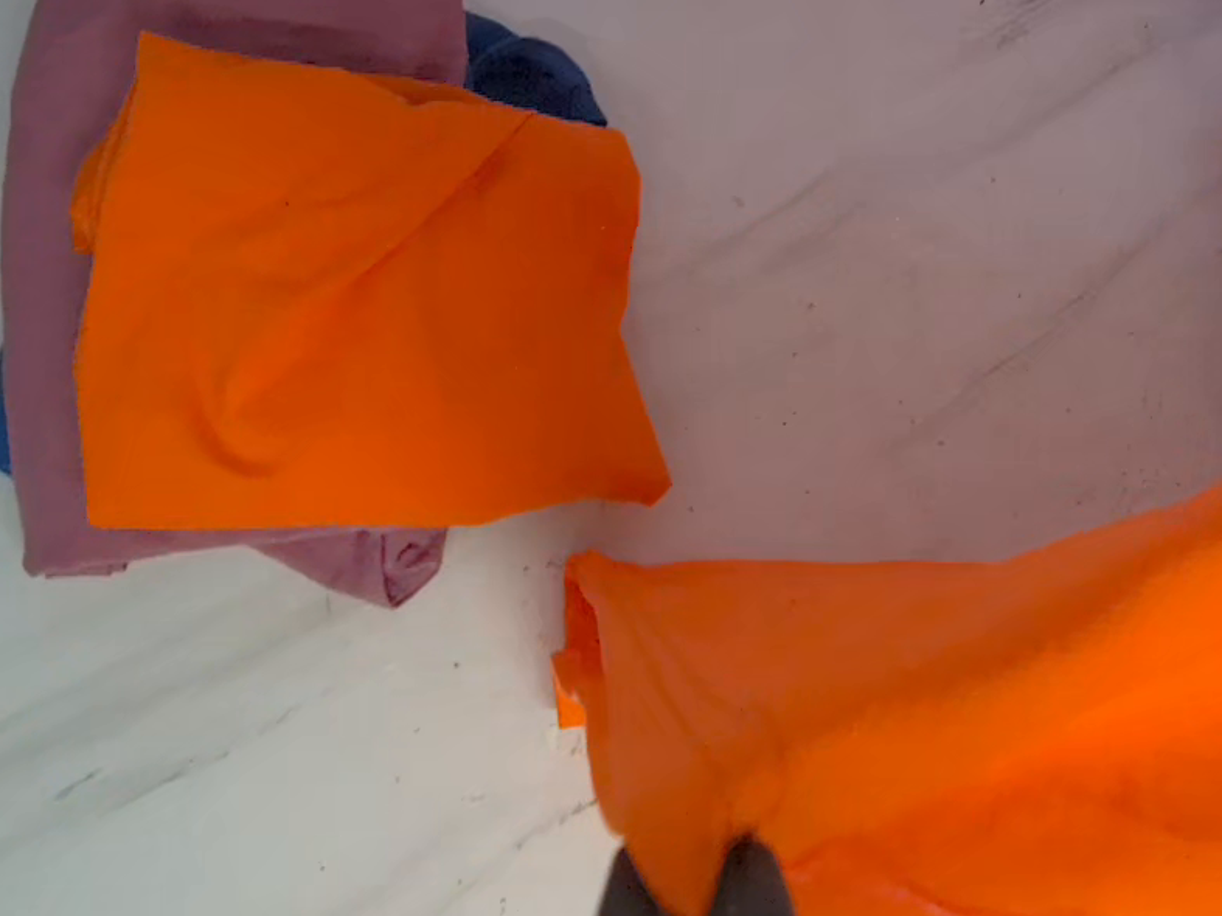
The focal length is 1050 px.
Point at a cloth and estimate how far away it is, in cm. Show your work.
Pixel: (348, 348)
Edges: (93, 282), (628, 276)
Size in the image = √((628 − 93)² + (282 − 276)²) = 535 px
Actual size ≈ 20.1 cm
Distance = focal length × actual size / size in the image = 1050 × 20.1 / 535 = 39.4 cm
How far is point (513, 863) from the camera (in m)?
0.426
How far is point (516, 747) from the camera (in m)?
0.439
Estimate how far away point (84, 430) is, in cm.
36.2
